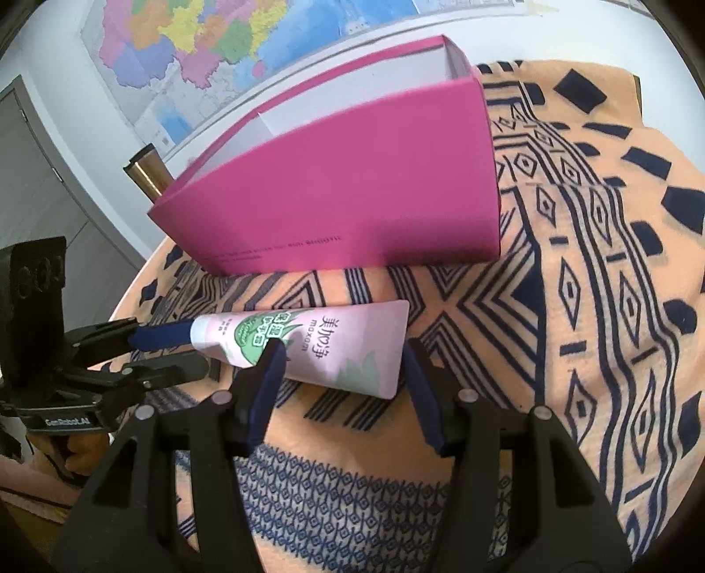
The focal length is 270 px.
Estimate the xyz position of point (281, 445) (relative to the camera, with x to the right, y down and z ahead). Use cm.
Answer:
(-3.3, 9.3, 12.5)

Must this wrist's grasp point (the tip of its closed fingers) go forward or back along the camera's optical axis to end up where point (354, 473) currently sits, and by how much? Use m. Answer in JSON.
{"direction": "back", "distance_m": 0.027}

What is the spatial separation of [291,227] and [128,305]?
0.423 meters

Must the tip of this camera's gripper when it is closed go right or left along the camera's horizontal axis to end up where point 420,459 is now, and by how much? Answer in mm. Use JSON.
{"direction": "right", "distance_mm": 33}

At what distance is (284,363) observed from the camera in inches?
4.50

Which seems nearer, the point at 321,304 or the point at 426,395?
the point at 426,395

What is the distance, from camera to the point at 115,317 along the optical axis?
1.245ft

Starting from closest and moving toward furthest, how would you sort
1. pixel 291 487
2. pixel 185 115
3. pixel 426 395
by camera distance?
1. pixel 426 395
2. pixel 291 487
3. pixel 185 115

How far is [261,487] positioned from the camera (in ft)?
0.361

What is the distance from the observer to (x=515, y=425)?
0.060 metres

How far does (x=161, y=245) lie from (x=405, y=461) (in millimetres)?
595

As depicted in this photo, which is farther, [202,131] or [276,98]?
[202,131]

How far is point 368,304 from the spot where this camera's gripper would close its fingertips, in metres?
0.027

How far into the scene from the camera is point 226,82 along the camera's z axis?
377 millimetres

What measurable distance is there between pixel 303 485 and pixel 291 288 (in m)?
0.143

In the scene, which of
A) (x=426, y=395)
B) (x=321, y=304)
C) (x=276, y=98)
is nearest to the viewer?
(x=426, y=395)

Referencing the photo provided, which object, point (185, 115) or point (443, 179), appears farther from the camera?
point (185, 115)

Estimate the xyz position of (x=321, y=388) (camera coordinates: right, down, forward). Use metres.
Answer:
(-0.011, 0.062, 0.141)

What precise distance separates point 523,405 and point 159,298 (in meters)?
0.412

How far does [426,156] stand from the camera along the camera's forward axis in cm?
10.5

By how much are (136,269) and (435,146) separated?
157.3cm

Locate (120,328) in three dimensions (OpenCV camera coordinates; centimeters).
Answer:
(-17.1, 4.0, 15.5)

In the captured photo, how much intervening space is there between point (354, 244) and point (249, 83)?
42.1cm

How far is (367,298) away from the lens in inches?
6.65

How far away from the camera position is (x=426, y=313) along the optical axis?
0.471 ft

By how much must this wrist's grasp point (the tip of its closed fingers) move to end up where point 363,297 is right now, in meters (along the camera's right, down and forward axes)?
(0.013, -0.023, 0.042)

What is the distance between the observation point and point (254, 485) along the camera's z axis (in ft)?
0.369
